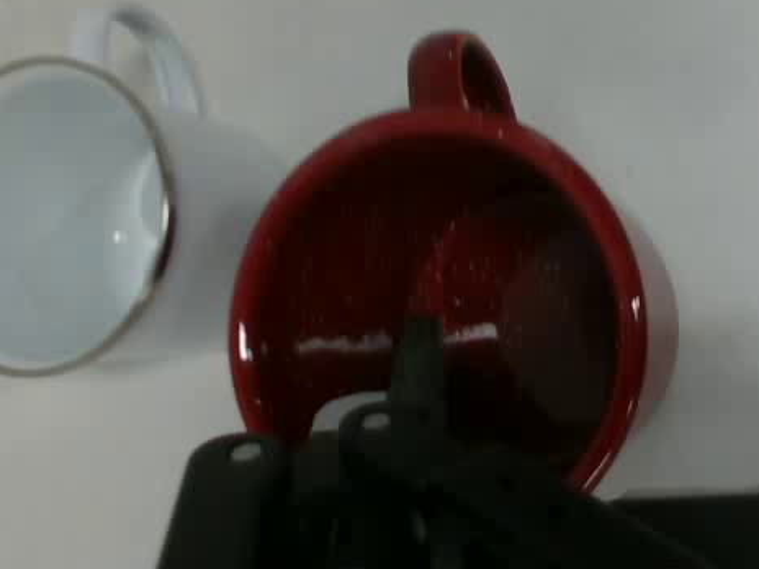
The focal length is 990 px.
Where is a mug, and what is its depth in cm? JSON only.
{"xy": [439, 208], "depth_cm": 28.4}
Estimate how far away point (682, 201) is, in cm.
28.5
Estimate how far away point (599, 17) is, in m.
0.297
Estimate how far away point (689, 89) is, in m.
0.287
